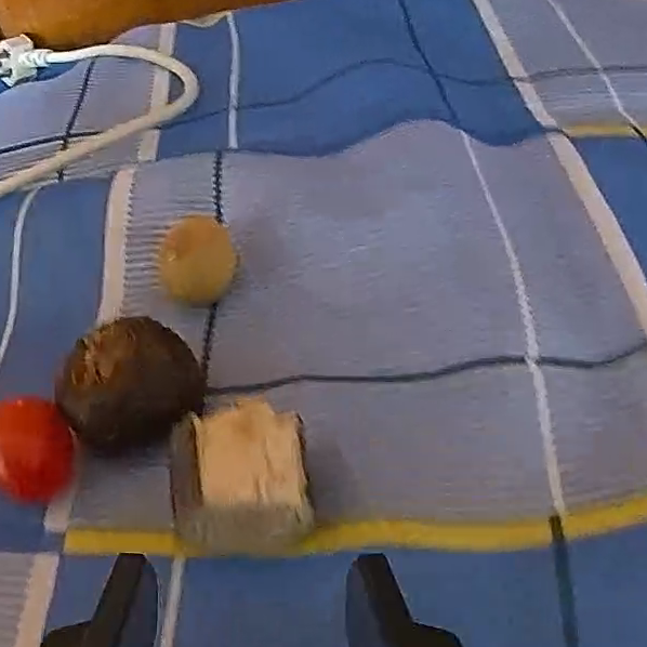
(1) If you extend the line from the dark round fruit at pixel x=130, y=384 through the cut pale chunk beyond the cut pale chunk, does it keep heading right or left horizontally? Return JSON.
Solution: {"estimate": "right"}
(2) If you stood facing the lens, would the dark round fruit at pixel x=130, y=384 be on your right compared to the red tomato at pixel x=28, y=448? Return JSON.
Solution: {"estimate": "no"}
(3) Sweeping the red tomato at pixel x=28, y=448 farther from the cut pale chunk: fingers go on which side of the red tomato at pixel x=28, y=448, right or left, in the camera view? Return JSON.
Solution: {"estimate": "right"}
